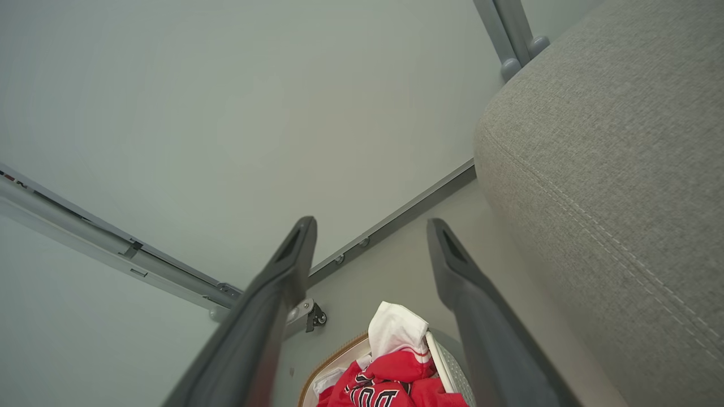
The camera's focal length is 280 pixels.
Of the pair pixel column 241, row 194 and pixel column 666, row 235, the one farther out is pixel column 241, row 194.
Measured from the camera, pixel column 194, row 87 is 524 mm away.
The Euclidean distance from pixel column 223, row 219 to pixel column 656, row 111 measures 780 mm.
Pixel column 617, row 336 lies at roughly 181 mm from the camera.
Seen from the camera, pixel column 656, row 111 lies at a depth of 181 mm.
